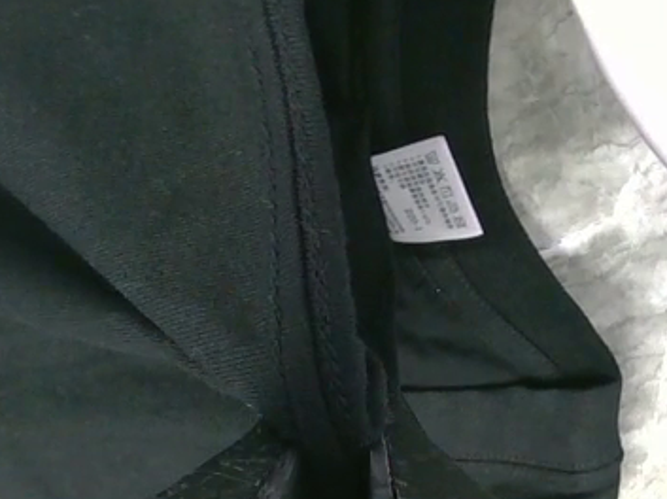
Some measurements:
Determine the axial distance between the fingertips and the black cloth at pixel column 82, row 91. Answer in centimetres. About 5.8 cm.
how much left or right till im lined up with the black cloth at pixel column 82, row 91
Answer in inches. 2.3 in to the left.
